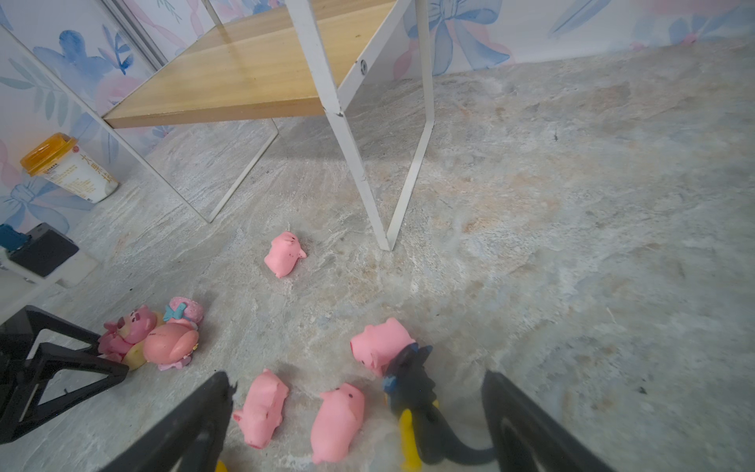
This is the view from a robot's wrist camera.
Prompt: Q: distance between the black-and-yellow creature at (412, 396) and the pig at (261, 408), in inches? No need to be exact. Leave out the unit.
Response: 5

Prompt: Okay, the pig at (261, 408) versus the black-and-yellow creature at (412, 396): which one's closer to the camera?
Response: black-and-yellow creature

